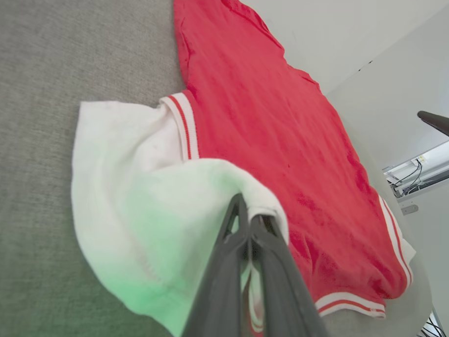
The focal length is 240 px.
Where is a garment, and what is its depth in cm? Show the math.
Position in the image: (260, 109)
Edge pixels: (174, 11), (394, 297)
Size in the image = √((394 - 174)² + (297 - 11)²) = 361 px
Actual size ≈ 39.9 cm
Depth = focal length · actual size / size in the image = 240 · 39.9 / 361 = 26.5 cm
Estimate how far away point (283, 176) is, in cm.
23.0
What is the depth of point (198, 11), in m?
0.277
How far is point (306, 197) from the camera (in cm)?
23.9
